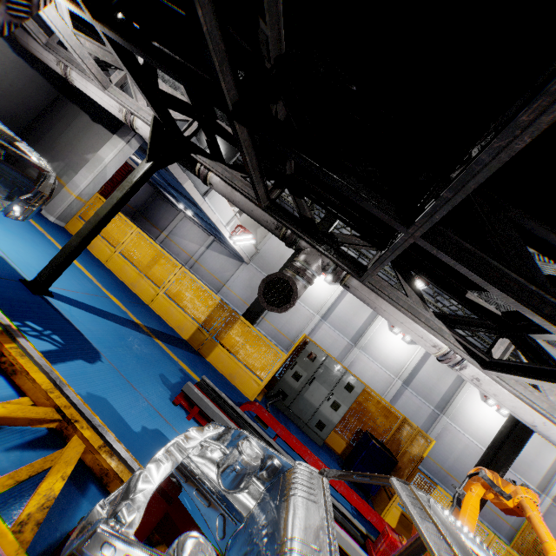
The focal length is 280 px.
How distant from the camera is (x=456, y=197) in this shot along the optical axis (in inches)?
62.4

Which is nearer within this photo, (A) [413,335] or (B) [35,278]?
(A) [413,335]

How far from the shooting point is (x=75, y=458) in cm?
240

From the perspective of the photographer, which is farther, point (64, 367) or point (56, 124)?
point (56, 124)

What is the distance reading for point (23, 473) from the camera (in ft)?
6.97

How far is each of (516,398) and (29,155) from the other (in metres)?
7.13

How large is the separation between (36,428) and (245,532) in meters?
2.11

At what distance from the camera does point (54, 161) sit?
363 inches

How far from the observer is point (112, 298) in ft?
21.7

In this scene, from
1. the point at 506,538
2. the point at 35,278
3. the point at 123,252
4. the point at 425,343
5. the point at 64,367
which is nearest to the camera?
the point at 64,367

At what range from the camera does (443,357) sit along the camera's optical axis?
4.07m

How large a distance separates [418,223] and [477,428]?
26.1 metres

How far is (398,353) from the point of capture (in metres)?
22.4

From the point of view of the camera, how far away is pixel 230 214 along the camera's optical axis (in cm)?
1680

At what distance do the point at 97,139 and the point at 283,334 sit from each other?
18.3 meters

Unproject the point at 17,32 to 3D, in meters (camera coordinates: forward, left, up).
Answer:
(6.13, 5.74, 5.41)

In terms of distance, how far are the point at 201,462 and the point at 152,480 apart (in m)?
0.93

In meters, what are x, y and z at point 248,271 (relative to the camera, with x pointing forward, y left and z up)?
(25.00, 2.70, 0.59)

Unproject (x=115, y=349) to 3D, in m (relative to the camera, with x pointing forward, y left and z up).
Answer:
(4.75, 2.77, -1.22)

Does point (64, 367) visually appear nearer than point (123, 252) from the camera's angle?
Yes

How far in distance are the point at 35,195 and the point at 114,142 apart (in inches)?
247

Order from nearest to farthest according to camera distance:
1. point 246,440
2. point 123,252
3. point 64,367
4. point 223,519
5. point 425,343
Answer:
point 223,519
point 246,440
point 64,367
point 425,343
point 123,252

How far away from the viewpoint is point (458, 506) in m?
3.99
